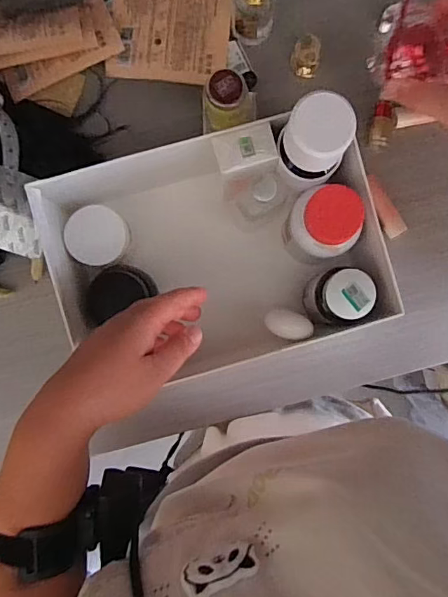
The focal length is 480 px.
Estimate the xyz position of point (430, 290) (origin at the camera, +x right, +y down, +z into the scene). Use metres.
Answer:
(0.231, -0.008, 0.531)

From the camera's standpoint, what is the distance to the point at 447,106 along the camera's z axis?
0.377m

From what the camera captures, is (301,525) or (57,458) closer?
(301,525)

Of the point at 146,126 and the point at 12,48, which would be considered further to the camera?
the point at 146,126

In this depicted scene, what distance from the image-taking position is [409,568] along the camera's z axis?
0.690 ft

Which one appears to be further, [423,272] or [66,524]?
[423,272]

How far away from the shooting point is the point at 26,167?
1.602 ft

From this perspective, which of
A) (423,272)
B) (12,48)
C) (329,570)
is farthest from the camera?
(423,272)

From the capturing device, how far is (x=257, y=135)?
42.6cm

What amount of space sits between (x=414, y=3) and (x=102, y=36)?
29.8cm

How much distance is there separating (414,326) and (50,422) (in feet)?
1.310

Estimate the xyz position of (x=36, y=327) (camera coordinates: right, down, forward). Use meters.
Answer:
(-0.219, 0.035, 0.576)

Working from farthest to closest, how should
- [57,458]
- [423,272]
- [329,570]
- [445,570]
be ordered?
[423,272]
[57,458]
[329,570]
[445,570]

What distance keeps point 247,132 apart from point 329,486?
0.980ft

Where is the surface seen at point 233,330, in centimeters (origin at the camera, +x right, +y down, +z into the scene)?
(1.0, 3.5, 51.9)

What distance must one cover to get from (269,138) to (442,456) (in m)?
0.292

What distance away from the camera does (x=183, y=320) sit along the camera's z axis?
0.434 m

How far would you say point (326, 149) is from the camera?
378 millimetres

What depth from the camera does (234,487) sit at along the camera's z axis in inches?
13.86

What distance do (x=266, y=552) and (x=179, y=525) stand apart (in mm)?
84

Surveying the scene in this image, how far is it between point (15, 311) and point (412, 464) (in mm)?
462

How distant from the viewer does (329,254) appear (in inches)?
17.50

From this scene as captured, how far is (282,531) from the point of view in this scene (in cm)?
26.7
